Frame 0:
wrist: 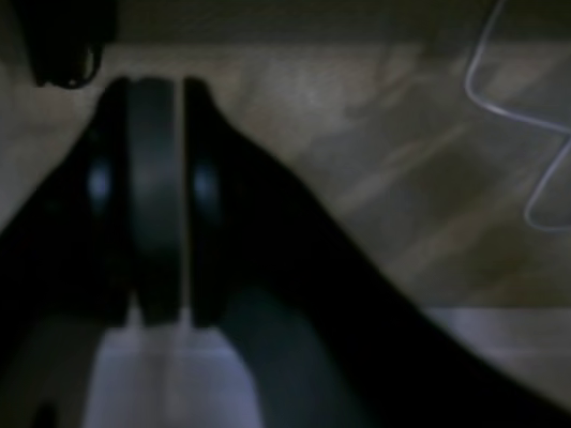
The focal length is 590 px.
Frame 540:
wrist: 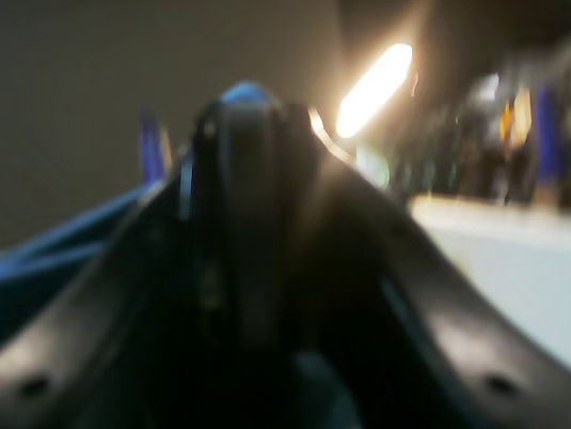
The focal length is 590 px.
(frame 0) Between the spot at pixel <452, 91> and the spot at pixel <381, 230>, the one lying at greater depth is the spot at pixel <381, 230>.
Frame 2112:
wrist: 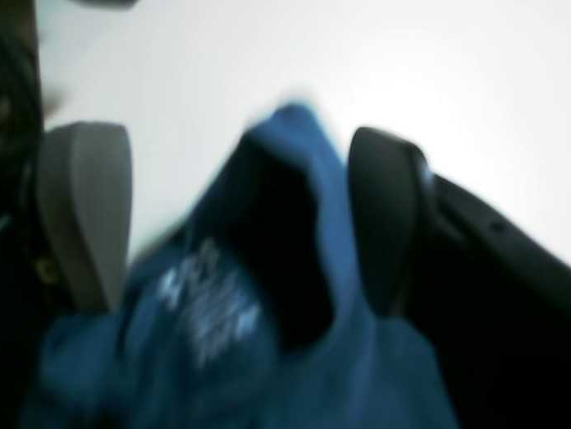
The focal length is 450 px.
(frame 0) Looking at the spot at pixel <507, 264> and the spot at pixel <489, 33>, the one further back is the spot at pixel <507, 264>.
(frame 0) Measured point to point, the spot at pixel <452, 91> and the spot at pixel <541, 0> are 0.143 meters apart.
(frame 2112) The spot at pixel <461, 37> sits 0.358 meters from the camera.
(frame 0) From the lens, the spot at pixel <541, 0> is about 0.726 meters away.
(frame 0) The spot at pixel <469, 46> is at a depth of 0.758 meters.
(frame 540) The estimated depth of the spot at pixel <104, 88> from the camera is 3.414 meters.
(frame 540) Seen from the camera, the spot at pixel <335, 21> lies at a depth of 3.665 meters.
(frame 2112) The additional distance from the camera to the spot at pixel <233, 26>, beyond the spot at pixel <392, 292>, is 0.227 meters.
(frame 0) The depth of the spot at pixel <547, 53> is 0.785 meters.
